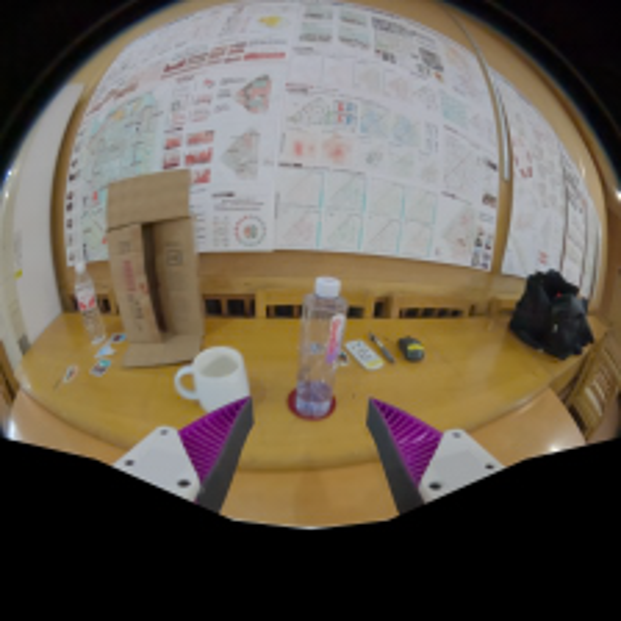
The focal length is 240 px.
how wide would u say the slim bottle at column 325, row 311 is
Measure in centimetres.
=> 5.3 centimetres.
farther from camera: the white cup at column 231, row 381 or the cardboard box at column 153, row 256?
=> The cardboard box.
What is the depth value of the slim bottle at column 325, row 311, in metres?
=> 0.294 metres.
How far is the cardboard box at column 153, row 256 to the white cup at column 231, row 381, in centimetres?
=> 36.7 centimetres.
